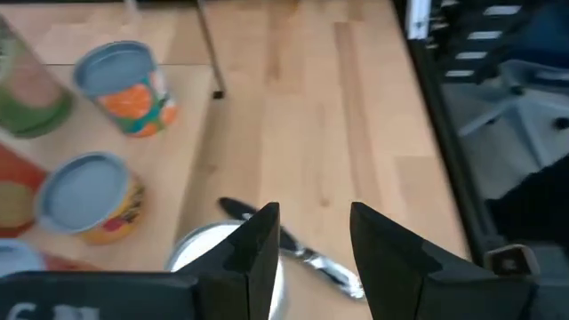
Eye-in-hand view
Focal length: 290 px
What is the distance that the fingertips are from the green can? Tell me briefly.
The gap between the jaw tips and the green can is about 11 inches.

